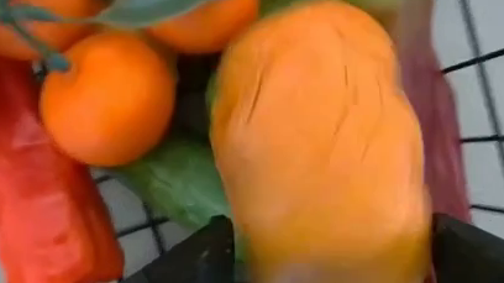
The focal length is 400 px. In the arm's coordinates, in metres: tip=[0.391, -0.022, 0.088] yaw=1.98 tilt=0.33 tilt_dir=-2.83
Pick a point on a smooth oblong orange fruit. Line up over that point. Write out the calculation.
Smooth oblong orange fruit: at (321, 158)
Spot straight below the gripper: (328, 236)
Gap right in the image ≈ -0.003 m
Gap up in the image ≈ 0.021 m
Image right, in the arm's axes = (cos(yaw), sin(yaw)) = (cos(1.98), sin(1.98)) = (-0.398, 0.917)
Image up, in the arm's axes = (-sin(yaw), cos(yaw)) = (-0.917, -0.398)
Move = gap right × image right + gap up × image up = -0.003 × (-0.398, 0.917) + 0.021 × (-0.917, -0.398) = (-0.018, -0.011) m
Target = tip + move = (0.391, -0.022) + (-0.018, -0.011) = (0.373, -0.033) m
Length of the move = √((-0.018)² + (-0.011)²) = 0.021 m
Lined up before the move (within 0.02 m)? 0.021 ≥ 0.02, so no
